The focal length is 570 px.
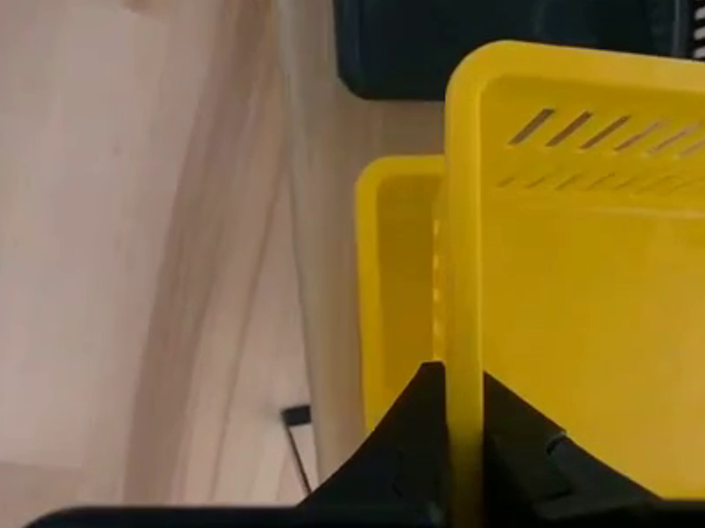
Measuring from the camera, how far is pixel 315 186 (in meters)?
0.186

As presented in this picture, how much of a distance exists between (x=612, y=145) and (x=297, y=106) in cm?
9.9

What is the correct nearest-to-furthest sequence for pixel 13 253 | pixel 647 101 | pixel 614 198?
1. pixel 647 101
2. pixel 614 198
3. pixel 13 253

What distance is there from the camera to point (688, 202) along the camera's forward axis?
16.3cm

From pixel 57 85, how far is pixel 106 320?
0.398 feet

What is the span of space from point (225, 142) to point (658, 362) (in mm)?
244

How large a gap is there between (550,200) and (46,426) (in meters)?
0.285

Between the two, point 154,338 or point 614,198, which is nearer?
point 614,198

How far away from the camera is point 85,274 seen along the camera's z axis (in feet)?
1.023

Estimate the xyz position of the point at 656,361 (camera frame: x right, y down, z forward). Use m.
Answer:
(0.093, 0.030, 0.167)

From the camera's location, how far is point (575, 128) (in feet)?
0.370

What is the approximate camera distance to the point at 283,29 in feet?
0.597

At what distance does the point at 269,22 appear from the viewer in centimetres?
32.3

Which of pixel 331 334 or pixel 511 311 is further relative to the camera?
pixel 331 334

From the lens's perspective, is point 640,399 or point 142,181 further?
point 142,181

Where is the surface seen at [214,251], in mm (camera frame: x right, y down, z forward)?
(-75, -7, 325)

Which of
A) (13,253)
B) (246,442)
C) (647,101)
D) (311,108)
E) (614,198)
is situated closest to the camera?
(647,101)

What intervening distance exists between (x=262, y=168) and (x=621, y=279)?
0.706 feet

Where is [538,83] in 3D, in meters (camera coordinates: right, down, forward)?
(0.031, -0.030, 0.093)

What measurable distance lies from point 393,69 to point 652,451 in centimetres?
13.6

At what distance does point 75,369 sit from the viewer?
1.031ft

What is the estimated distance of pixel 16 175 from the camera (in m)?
0.302

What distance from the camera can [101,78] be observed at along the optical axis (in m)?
0.307
